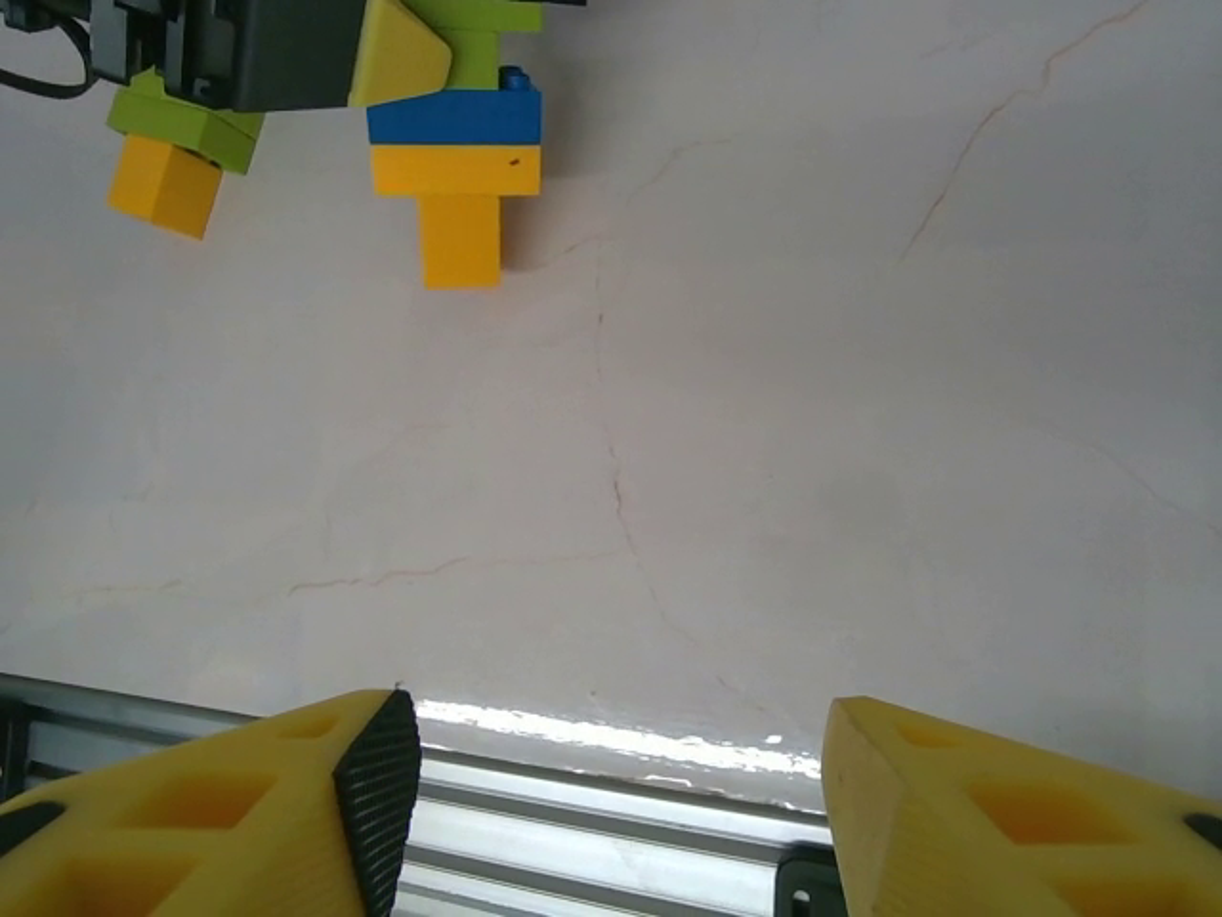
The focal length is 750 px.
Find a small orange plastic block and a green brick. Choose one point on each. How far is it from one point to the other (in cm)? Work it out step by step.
Small orange plastic block: at (163, 186), depth ≈ 36.7 cm
Green brick: at (478, 48), depth ≈ 26.6 cm
Gap across the image ≈ 17.4 cm
Depth gap = 36.7 - 26.6 = 10.1 cm
Distance = sqrt(gap across the image^2 + depth gap^2) = sqrt(17.4^2 + 10.1^2) = 20.1 cm
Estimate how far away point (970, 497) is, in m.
0.273
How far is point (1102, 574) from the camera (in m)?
0.259
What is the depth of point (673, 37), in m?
0.317
